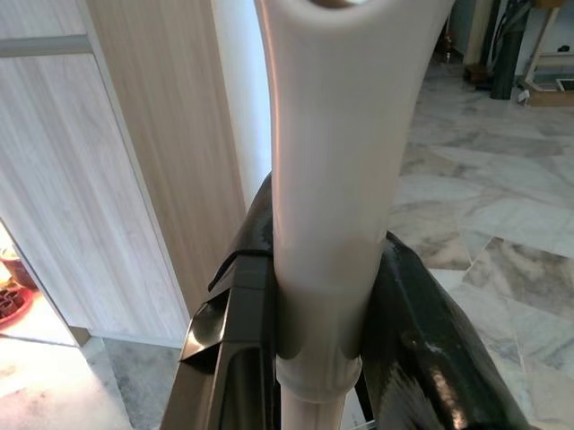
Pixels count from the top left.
The distance between the lens and the point at 93,111 is fifty-eight centimetres.
The estimated depth of the point at 303,196 from the camera is six centimetres.
Looking through the camera, the point at 202,49 is about eighty-three centimetres away.
Along the camera's viewing axis, the point at 16,386 is ninety-four centimetres out.
Seen from the camera, the point at 140,73 lies at a depth of sixty-one centimetres.
